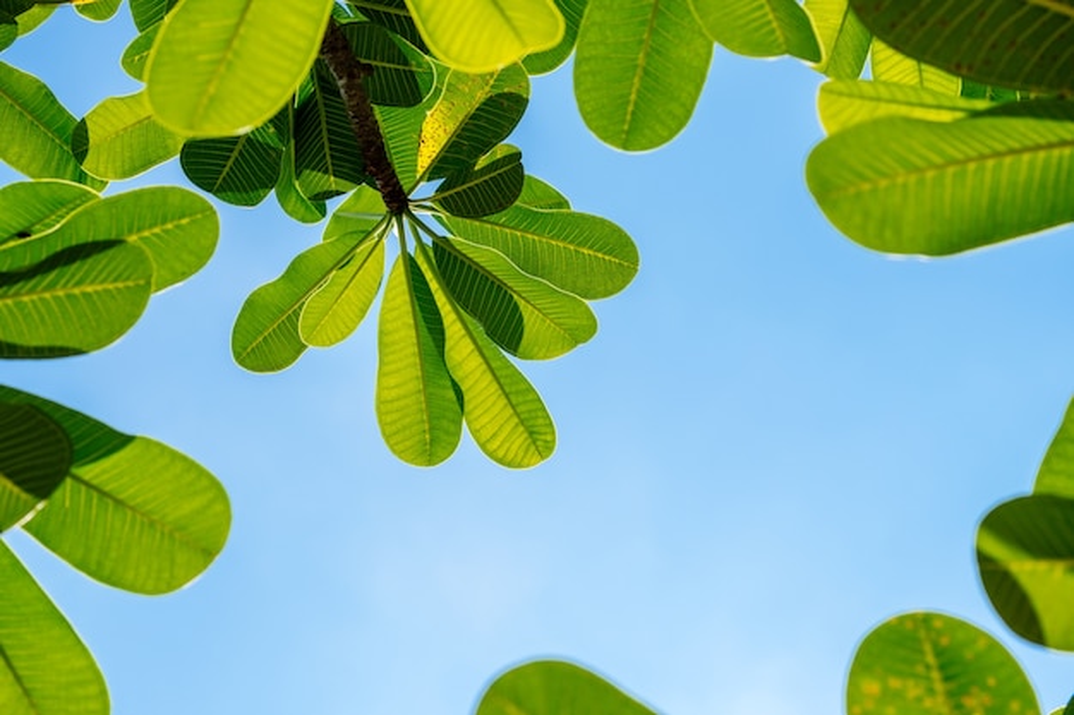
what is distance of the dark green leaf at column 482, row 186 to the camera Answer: Its depth is about 5 ft.
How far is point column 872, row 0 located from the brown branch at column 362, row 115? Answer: roughly 2 ft
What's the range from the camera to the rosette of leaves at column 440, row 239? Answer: 5 ft, roughly.
